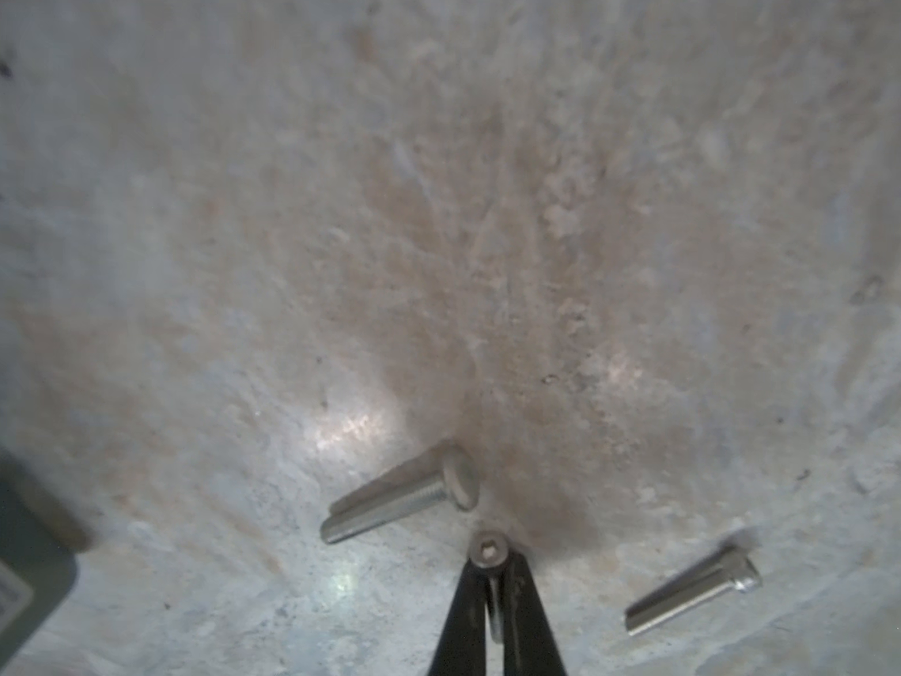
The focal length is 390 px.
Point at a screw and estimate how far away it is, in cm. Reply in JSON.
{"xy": [734, 573], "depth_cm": 9.0}
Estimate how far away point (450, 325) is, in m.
0.068
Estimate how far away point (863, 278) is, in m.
0.065
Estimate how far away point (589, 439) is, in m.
0.079
